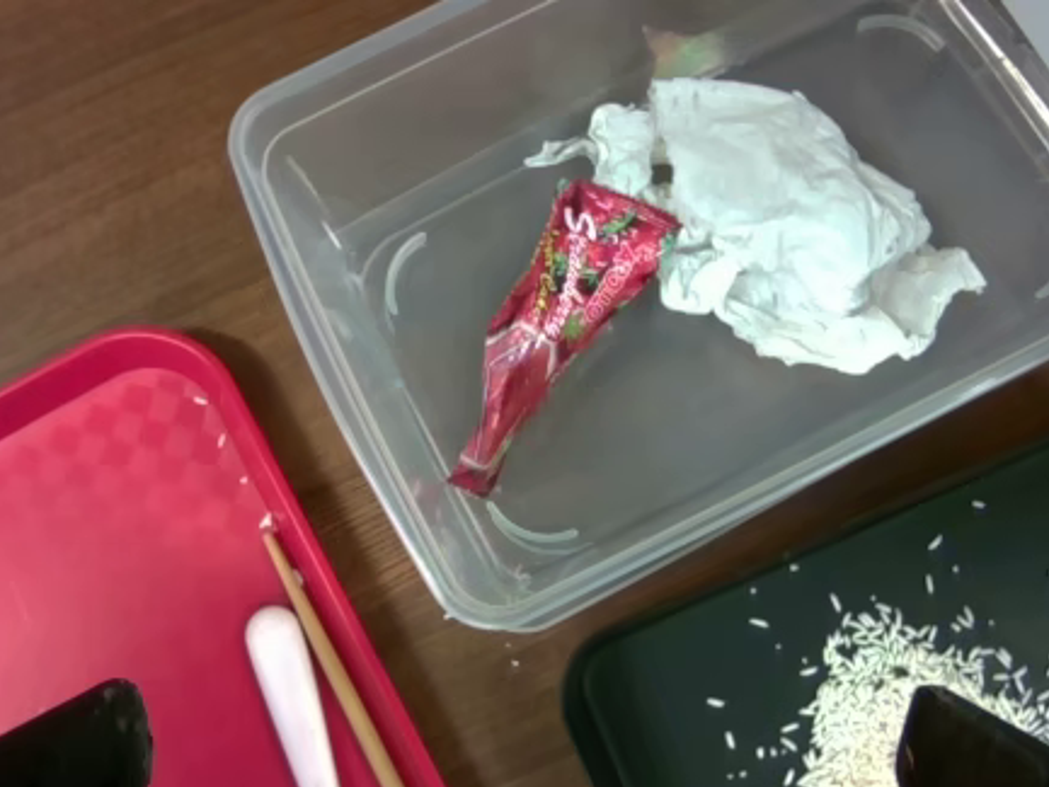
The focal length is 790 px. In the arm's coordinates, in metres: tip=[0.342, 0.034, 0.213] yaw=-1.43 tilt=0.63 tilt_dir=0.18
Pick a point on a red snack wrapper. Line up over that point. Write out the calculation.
Red snack wrapper: pixel (609, 233)
Spot straight below the gripper: (541, 634)
Offset right in the picture ≈ 0.027 m
Offset up in the picture ≈ 0.158 m
Picture right, in the arm's axes = (cos(yaw), sin(yaw)) = (cos(-1.43), sin(-1.43)) = (0.140, -0.990)
Picture up, in the arm's axes = (-sin(yaw), cos(yaw)) = (0.990, 0.140)
Move = offset right × picture right + offset up × picture up = 0.027 × (0.140, -0.990) + 0.158 × (0.990, 0.140) = (0.160, -0.005) m
New position = tip + move = (0.342, 0.034) + (0.160, -0.005) = (0.502, 0.029) m
Distance to move = √(0.160² + (-0.005)²) = 0.160 m
Lined up already (within 0.02 m)? 0.160 ≥ 0.02, so no
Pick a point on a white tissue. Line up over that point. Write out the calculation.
White tissue: pixel (803, 257)
Spot straight below the gripper: (541, 634)
Offset right in the picture ≈ 0.092 m
Offset up in the picture ≈ 0.131 m
Picture right, in the arm's axes = (cos(yaw), sin(yaw)) = (cos(-1.43), sin(-1.43)) = (0.140, -0.990)
Picture up, in the arm's axes = (-sin(yaw), cos(yaw)) = (0.990, 0.140)
Move = offset right × picture right + offset up × picture up = 0.092 × (0.140, -0.990) + 0.131 × (0.990, 0.140) = (0.143, -0.073) m
New position = tip + move = (0.342, 0.034) + (0.143, -0.073) = (0.485, -0.039) m
Distance to move = √(0.143² + (-0.073)²) = 0.161 m
Lined up already (within 0.02 m)? 0.161 ≥ 0.02, so no
